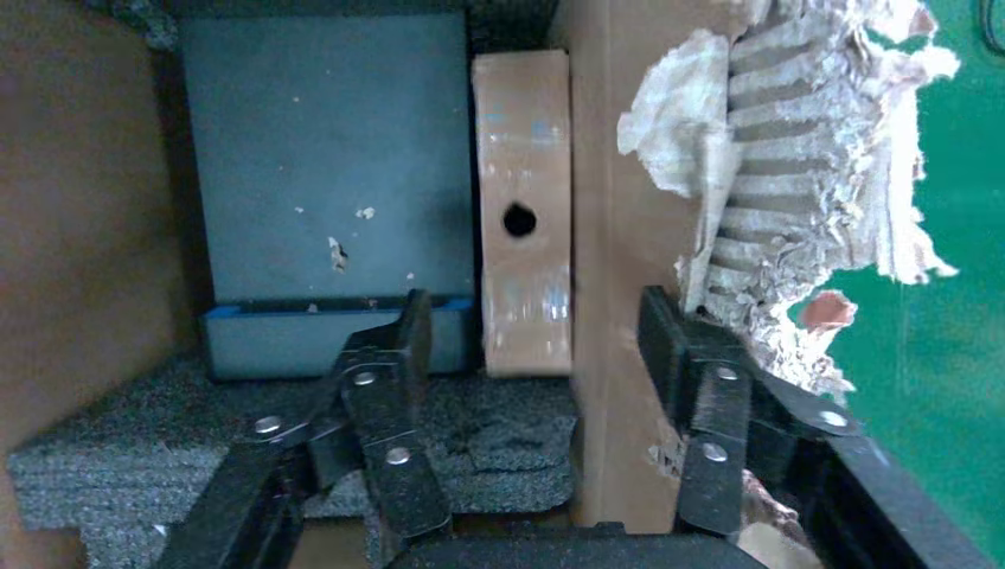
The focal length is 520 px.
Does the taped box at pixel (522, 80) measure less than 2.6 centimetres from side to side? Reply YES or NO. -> NO.
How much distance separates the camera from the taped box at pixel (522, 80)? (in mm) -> Around 226 millimetres.
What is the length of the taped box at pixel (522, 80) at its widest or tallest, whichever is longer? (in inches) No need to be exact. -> It measures roughly 6 inches.
